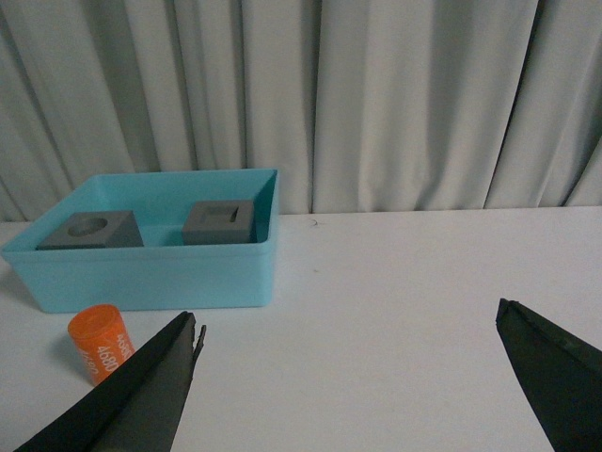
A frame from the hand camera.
Prompt: Which side would I find the orange cylinder on relative to my fingers, left or right?
Response: left

Prompt: I need to center on the blue box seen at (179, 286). Shift left or right?
Response: left

Prompt: How far should I advance the hand so its fingertips are level with the orange cylinder, in cm? Leave out the unit.
Response: 17.8

Prompt: What forward advance puts the fingertips level with the blue box, in cm? Leave out the unit.
Response: 29.0

